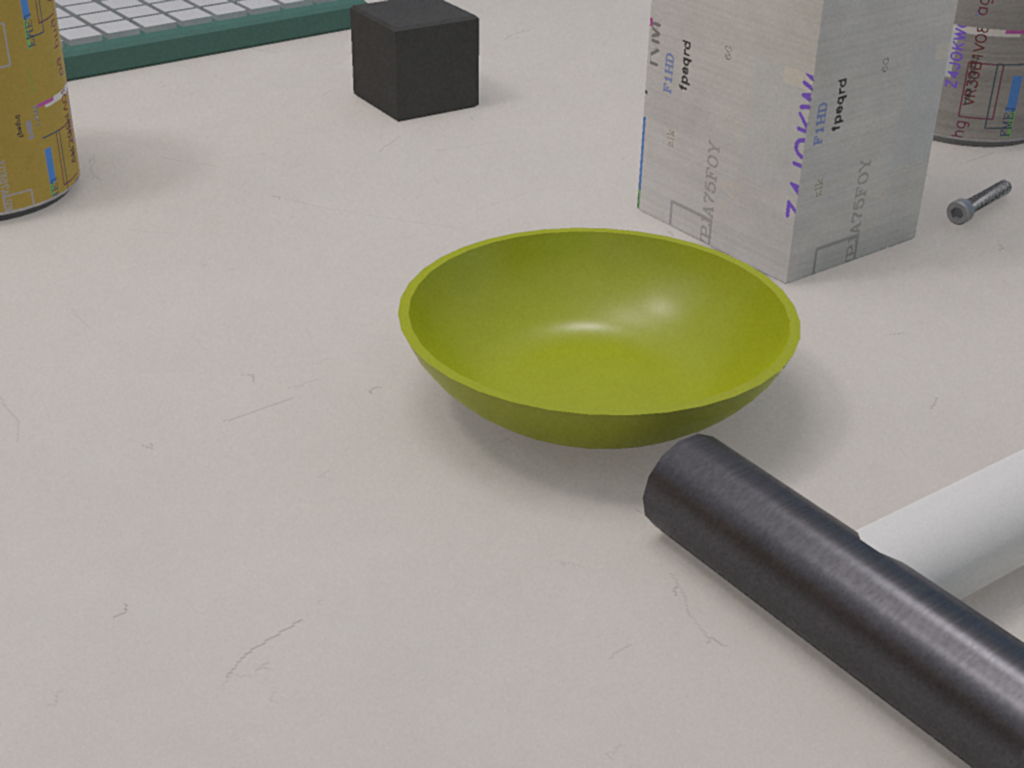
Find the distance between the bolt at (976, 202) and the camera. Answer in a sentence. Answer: It's roughly 525mm from the lens.
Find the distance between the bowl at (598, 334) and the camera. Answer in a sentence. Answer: It's roughly 433mm from the lens.
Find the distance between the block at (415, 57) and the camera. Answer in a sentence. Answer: It's roughly 596mm from the lens.
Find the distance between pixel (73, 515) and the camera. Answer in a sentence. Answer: It's roughly 353mm from the lens.
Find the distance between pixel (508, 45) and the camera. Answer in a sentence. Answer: It's roughly 708mm from the lens.
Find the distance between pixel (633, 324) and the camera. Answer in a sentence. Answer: It's roughly 434mm from the lens.
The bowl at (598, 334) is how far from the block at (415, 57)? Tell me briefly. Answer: approx 216mm
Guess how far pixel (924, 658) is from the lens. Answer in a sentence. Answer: I'd estimate 281mm.
